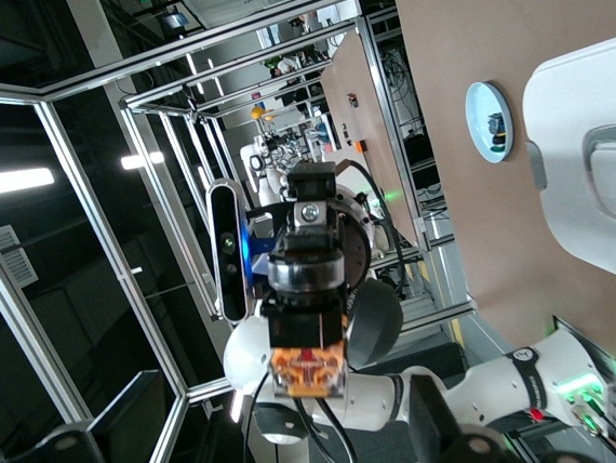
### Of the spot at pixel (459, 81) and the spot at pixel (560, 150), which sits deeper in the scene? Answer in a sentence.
Between the spot at pixel (560, 150) and the spot at pixel (459, 81), the one that lies farther from the camera is the spot at pixel (459, 81).

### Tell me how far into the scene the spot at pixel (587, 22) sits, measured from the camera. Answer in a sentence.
The spot at pixel (587, 22) has a depth from the camera of 559 millimeters.

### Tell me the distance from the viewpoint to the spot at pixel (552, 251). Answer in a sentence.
Judging by eye, the spot at pixel (552, 251) is 841 millimeters from the camera.

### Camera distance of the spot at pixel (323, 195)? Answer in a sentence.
The spot at pixel (323, 195) has a depth from the camera of 332 millimeters.

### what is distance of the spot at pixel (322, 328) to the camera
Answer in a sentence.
The image puts the spot at pixel (322, 328) at a depth of 300 millimeters.

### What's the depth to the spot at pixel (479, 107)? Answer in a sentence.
From the lens, the spot at pixel (479, 107) is about 923 millimeters away.

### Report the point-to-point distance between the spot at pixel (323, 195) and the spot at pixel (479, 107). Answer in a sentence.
The real-world distance between the spot at pixel (323, 195) and the spot at pixel (479, 107) is approximately 740 millimeters.

